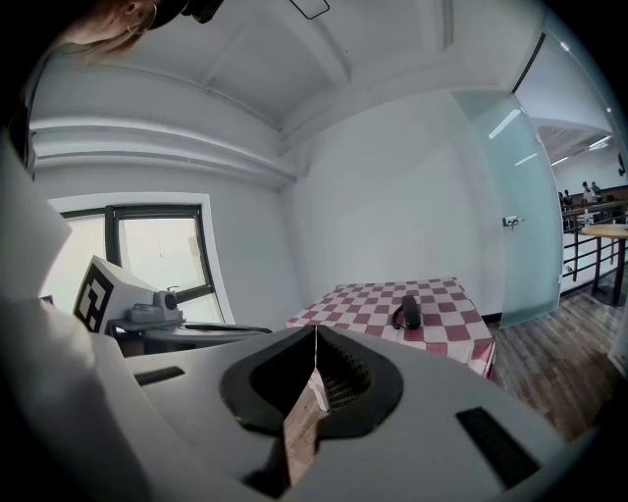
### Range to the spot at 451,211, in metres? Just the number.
1.040

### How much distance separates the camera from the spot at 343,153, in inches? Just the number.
58.6

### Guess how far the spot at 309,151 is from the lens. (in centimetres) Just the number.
171.7

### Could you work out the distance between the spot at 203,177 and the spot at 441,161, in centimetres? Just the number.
224.8

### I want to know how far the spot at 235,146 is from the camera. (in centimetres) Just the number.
104.2

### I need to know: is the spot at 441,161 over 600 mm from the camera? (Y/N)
Y

